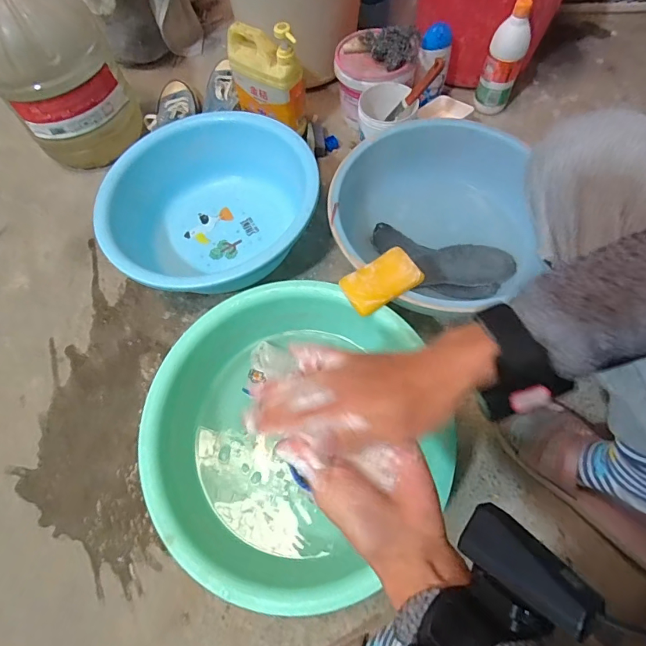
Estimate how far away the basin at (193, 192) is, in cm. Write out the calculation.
Opposite edges: (94, 200), (318, 199)
Actual size ≈ 39.6 cm
Size in pixels = √((318 - 94)² + (200 - 199)²) = 224 px
Focal length ≈ 440 px
Depth = focal length × actual size / size in pixels = 440 × 39.6 / 224 = 77.8 cm
